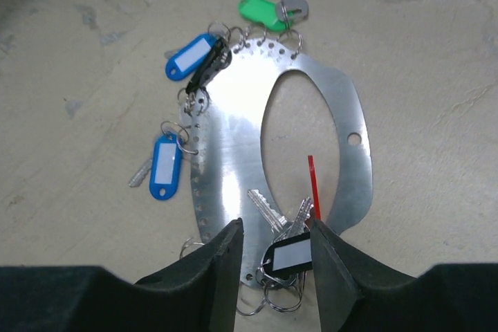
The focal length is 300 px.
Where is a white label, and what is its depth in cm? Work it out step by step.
Pixel: (196, 52)
Edges: (178, 66), (208, 43)
Size in pixels = sqrt((208 - 178)**2 + (66 - 43)**2) = 38 px
True size ~ 3.0 cm
Depth = focal length * true size / size in pixels = 300 * 3.0 / 38 = 23.7 cm
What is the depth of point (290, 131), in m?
0.206
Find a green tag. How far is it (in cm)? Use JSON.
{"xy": [256, 15], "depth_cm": 23.3}
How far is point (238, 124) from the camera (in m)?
0.213
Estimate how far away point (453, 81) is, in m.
0.191
